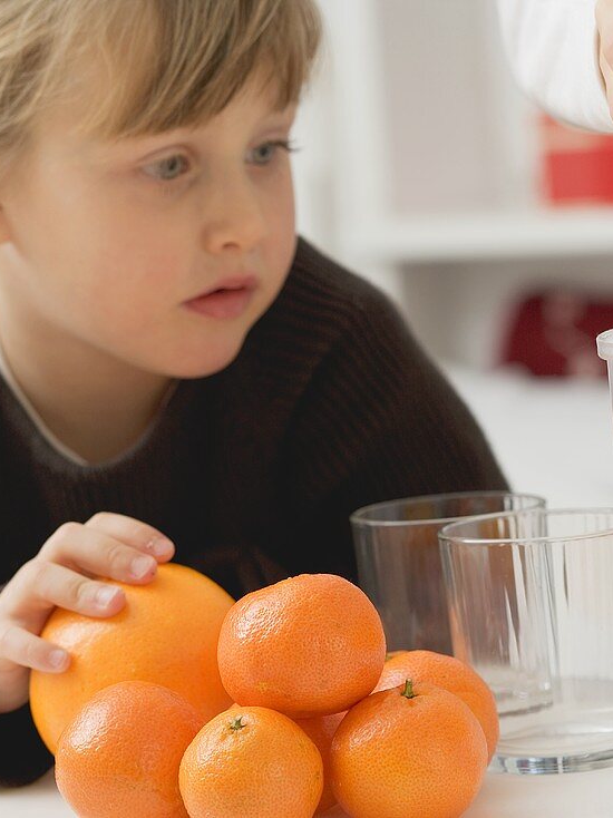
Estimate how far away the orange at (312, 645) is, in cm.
106.6
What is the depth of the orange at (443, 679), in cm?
110.0
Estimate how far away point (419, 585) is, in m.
1.22
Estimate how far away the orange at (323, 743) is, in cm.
107.5
